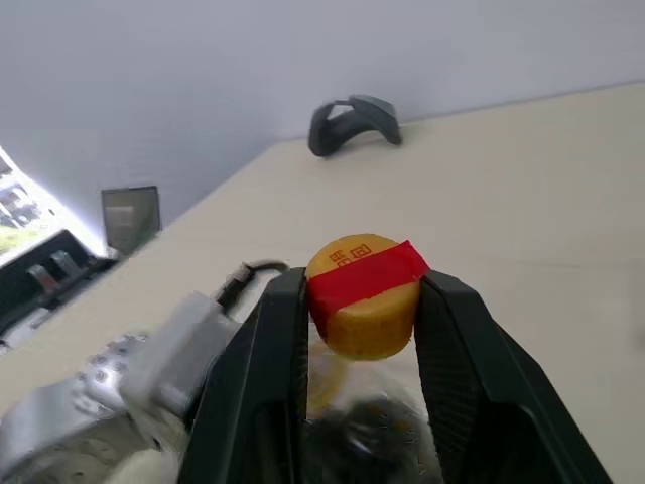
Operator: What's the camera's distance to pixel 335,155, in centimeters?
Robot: 70.4 centimeters, roughly.
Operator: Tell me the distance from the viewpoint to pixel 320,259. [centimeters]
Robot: Approximately 9.8 centimeters.
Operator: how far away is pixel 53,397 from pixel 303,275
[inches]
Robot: Straight line: 8.6 inches.
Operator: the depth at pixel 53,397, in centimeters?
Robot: Approximately 22.6 centimeters.
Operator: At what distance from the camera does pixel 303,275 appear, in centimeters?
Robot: 9.2 centimeters from the camera.
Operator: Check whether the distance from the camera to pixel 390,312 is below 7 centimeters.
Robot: No
